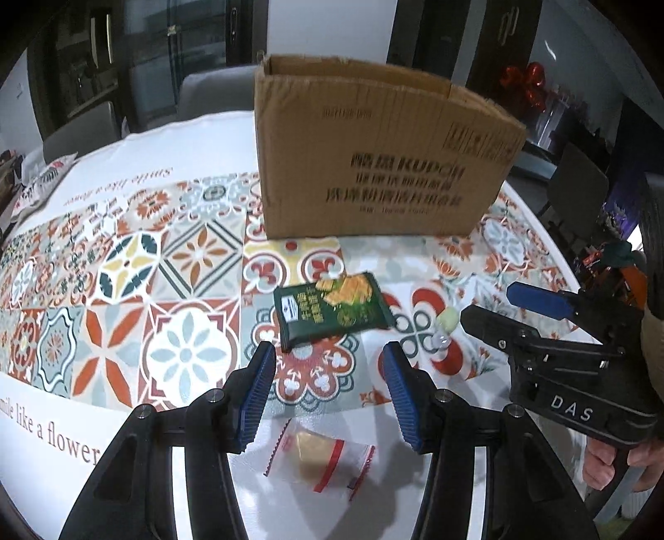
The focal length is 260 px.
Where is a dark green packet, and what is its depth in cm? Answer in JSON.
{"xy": [332, 310], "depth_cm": 18.9}
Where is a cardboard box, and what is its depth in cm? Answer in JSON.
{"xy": [374, 166], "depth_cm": 17.7}
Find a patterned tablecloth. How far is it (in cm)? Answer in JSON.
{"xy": [125, 291], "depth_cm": 19.0}
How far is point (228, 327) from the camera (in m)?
0.185
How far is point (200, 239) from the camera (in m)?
0.233
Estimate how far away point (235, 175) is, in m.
0.299
